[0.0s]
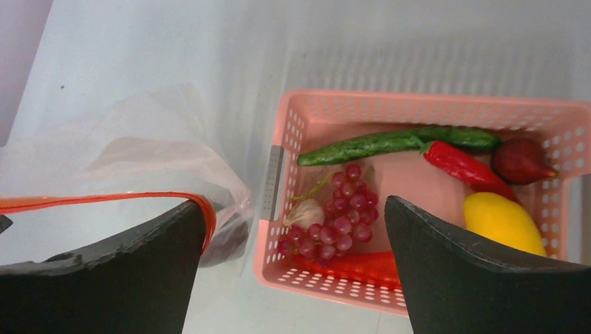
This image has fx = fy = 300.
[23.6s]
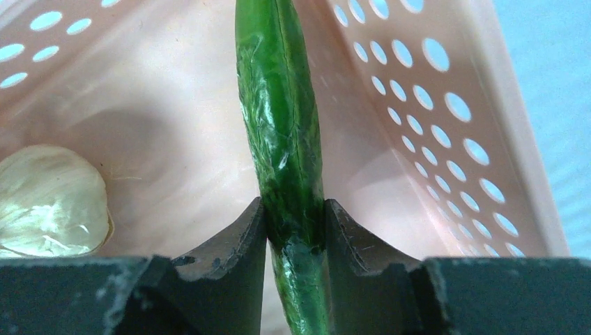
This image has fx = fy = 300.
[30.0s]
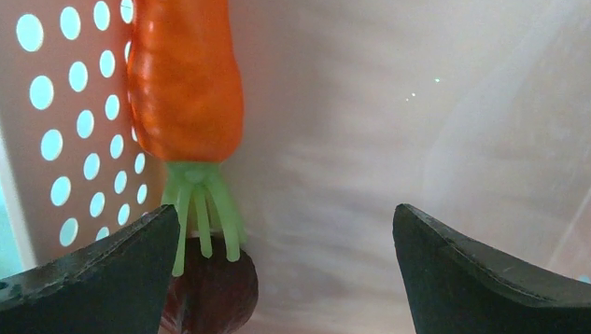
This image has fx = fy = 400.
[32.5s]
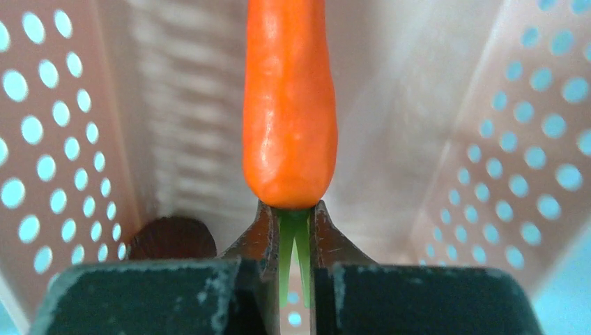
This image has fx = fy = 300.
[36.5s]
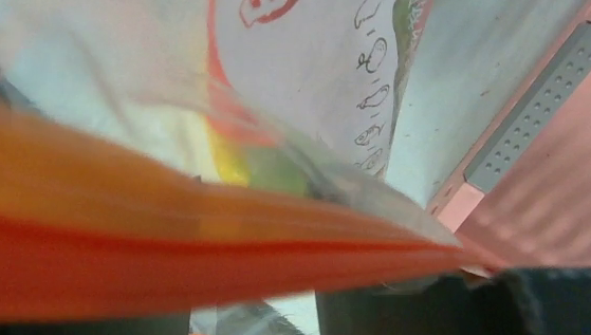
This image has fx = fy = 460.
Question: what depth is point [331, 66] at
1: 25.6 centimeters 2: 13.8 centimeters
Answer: 2

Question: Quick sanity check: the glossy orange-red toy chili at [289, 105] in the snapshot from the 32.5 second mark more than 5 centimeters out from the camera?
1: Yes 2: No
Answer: 1

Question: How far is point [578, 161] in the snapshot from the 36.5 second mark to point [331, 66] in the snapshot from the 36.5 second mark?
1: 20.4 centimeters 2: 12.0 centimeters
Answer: 1

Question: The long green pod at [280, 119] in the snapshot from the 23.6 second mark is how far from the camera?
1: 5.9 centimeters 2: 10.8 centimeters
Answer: 2

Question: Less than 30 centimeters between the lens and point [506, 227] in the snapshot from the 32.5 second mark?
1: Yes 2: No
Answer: 1

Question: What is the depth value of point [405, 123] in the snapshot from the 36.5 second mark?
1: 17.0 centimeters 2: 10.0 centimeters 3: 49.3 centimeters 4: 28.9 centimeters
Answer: 4

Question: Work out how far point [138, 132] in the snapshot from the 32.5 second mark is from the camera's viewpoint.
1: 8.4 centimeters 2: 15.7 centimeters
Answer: 2

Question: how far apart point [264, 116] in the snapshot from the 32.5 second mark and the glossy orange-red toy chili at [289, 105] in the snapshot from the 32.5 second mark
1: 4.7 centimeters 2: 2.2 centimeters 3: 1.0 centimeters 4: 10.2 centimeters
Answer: 3

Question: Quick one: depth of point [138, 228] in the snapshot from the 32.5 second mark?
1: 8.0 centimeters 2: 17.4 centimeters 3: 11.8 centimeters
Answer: 2

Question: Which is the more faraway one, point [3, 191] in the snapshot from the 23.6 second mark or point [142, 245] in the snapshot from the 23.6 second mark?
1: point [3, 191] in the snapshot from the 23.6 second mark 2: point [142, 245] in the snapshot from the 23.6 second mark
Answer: 2

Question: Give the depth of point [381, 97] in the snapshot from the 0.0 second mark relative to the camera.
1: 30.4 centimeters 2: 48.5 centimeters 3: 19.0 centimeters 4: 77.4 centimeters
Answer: 1

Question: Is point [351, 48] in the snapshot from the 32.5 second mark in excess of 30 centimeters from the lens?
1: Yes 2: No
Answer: 2

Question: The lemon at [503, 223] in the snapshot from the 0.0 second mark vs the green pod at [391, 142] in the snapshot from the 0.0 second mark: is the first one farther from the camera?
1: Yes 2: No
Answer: 2

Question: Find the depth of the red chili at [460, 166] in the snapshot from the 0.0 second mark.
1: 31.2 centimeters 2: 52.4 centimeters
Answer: 1

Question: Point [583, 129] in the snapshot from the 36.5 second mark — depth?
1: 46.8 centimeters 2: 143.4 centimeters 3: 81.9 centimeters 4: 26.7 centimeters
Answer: 4

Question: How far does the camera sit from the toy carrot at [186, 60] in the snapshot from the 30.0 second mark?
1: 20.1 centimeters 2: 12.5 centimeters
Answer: 2

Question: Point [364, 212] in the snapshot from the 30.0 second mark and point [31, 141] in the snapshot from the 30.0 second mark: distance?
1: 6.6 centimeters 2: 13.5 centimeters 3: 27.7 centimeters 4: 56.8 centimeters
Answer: 2

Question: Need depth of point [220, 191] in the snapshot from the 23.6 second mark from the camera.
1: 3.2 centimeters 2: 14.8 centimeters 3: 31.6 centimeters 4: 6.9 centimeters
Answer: 2

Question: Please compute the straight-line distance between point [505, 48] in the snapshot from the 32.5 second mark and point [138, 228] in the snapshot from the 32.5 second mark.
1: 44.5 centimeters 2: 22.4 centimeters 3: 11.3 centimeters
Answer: 2

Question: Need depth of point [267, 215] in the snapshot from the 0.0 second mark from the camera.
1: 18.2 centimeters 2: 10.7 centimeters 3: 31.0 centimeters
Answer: 3

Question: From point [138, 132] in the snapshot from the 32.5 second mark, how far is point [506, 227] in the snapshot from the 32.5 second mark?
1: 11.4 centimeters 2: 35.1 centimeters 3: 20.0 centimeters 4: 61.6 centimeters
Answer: 3

